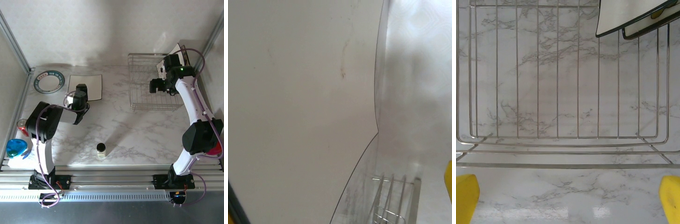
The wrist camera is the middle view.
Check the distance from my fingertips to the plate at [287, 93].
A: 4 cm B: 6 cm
B
